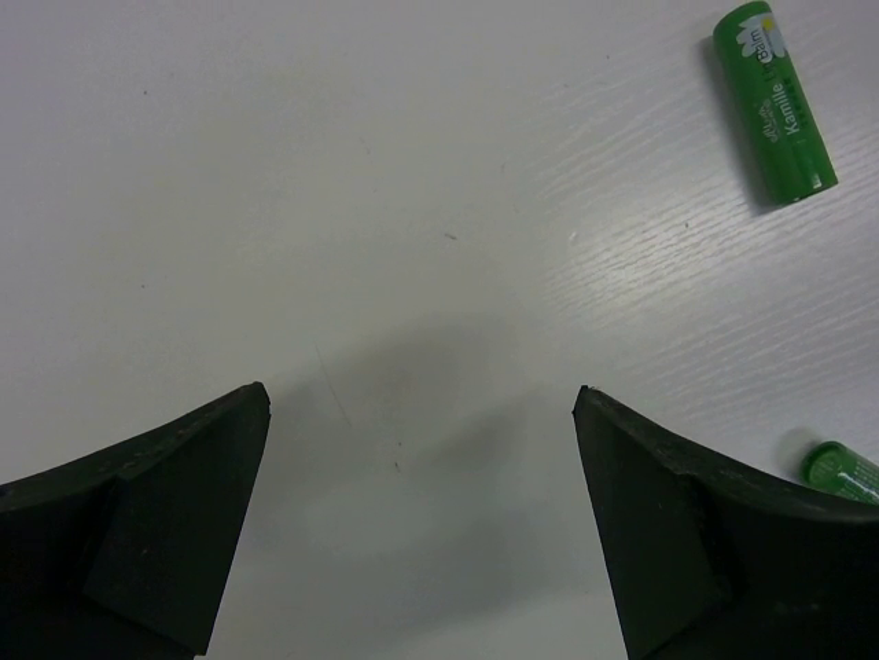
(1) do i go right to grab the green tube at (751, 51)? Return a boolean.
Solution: true
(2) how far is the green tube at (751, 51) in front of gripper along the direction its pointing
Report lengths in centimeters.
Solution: around 10.3 cm
